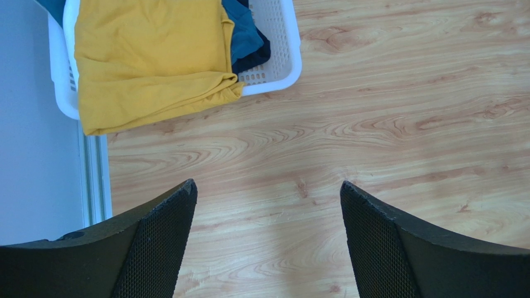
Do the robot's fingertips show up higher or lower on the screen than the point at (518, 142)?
Lower.
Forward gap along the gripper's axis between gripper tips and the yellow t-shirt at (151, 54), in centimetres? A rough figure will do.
26 centimetres.
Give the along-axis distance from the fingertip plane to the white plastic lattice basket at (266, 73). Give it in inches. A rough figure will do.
13 inches.
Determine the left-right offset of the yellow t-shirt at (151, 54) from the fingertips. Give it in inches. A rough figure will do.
Left: 7 inches.
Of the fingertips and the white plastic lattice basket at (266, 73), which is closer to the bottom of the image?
The fingertips.
